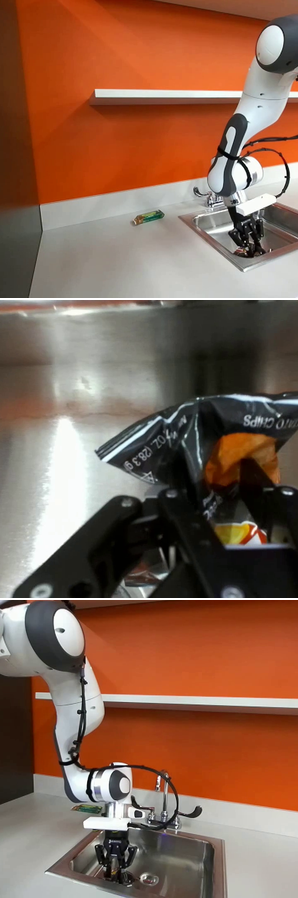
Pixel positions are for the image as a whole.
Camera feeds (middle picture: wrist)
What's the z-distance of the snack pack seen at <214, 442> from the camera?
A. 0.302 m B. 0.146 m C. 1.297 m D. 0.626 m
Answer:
B.
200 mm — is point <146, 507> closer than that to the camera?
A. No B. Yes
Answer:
B.
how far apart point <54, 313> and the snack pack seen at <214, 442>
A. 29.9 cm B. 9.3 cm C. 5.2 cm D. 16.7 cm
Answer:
B.
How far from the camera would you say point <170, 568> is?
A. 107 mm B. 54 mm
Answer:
A.
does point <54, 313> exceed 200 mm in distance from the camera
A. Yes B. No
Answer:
B.
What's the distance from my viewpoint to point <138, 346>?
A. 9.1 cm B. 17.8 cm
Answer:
B.
